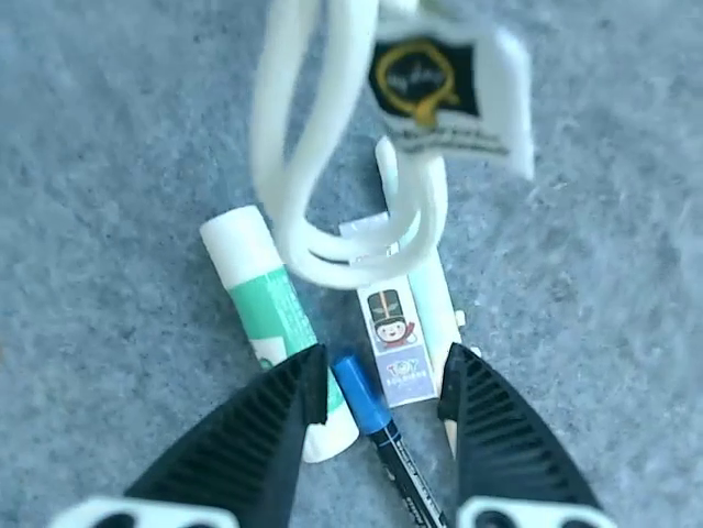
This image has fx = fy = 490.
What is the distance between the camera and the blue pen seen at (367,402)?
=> Approximately 0.156 meters.
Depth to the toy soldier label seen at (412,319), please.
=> Approximately 0.151 meters.
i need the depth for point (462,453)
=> Approximately 0.088 meters.
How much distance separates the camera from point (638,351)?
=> Approximately 0.166 meters.
